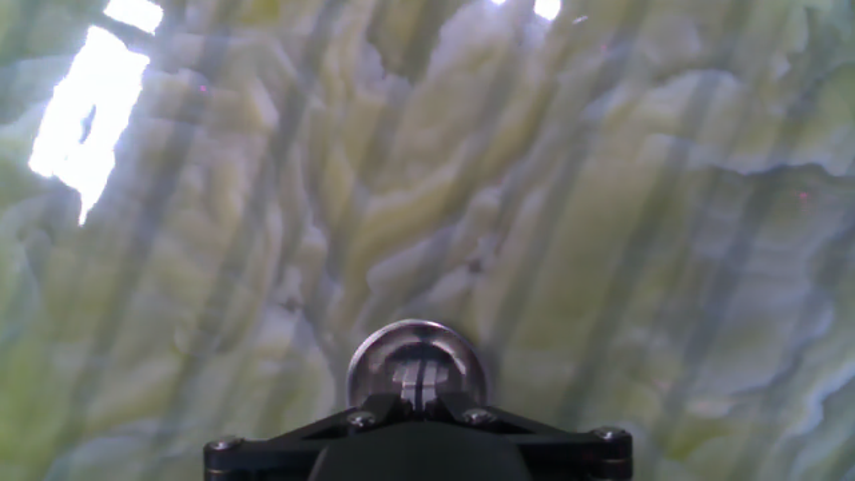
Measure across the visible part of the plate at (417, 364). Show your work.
True size ≈ 5.7 cm
Opposite edges: (349, 366), (481, 366)
Apparent size = 481 - 349 = 132 px
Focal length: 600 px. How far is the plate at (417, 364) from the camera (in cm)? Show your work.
Depth = focal length * true size / apparent size = 600 * 5.7 / 132 = 25.9 cm
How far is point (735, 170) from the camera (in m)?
0.256
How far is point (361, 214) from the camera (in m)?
0.259
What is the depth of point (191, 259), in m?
0.261
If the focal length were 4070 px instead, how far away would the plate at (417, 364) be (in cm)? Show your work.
Depth = focal length * true size / apparent size = 4070 * 5.7 / 132 = 175.8 cm
